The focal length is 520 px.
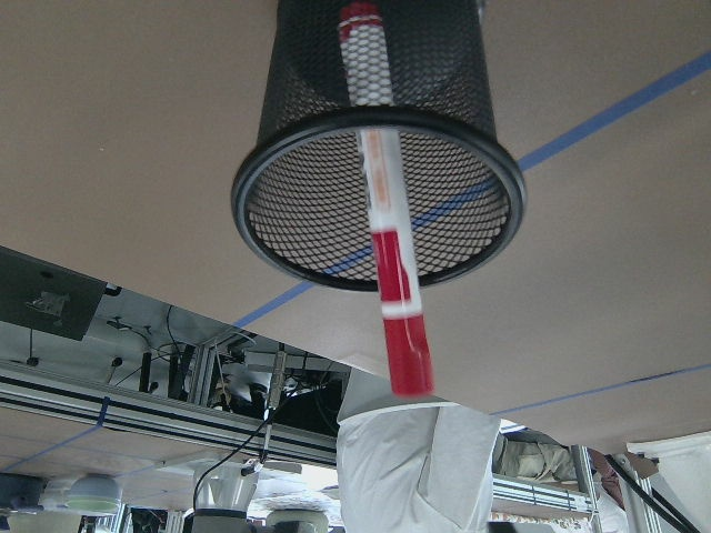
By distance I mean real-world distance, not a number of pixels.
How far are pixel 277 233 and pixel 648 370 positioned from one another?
1.785 feet

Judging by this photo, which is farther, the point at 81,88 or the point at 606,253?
the point at 606,253

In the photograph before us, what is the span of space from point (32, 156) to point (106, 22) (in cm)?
12.3

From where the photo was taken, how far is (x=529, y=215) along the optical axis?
0.34 meters

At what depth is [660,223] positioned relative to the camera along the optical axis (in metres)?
0.34

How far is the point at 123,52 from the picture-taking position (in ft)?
0.80

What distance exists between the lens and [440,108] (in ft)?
0.47

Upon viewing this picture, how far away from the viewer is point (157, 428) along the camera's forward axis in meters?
1.08

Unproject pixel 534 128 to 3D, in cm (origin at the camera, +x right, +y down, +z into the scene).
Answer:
(9.6, -7.5, 27.6)

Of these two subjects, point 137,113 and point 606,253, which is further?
point 606,253

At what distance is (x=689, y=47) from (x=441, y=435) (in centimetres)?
93.9

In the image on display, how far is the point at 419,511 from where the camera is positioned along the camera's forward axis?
1015 mm

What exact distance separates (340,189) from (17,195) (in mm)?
263

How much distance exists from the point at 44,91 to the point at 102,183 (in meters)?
0.07

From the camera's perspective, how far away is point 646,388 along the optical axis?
2.078ft

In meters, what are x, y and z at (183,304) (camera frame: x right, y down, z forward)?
(-0.160, 0.034, 0.480)

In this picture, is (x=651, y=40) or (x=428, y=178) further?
(x=651, y=40)

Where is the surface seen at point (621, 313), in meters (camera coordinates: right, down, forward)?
(0.238, 0.040, 0.461)

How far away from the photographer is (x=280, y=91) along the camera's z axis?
166 millimetres

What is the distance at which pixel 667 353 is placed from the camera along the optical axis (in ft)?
1.76

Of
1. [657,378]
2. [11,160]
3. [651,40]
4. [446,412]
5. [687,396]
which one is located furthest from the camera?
[446,412]

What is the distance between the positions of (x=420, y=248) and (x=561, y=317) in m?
0.32

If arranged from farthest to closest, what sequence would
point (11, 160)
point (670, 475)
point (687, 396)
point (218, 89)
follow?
point (670, 475)
point (687, 396)
point (11, 160)
point (218, 89)
